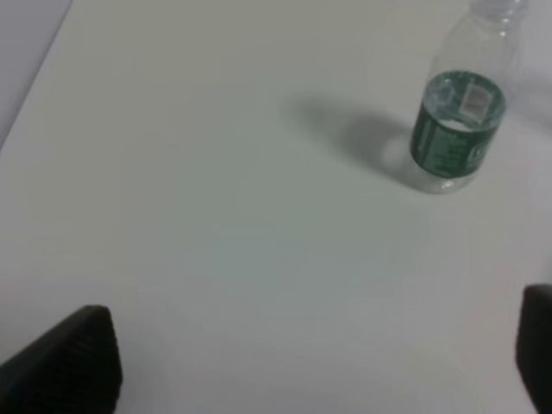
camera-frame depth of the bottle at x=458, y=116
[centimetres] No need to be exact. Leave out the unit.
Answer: 36
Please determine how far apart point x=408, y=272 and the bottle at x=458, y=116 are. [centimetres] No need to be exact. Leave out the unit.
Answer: 11
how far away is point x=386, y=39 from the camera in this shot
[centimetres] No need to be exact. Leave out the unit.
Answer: 55
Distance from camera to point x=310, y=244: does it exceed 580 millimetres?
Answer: no
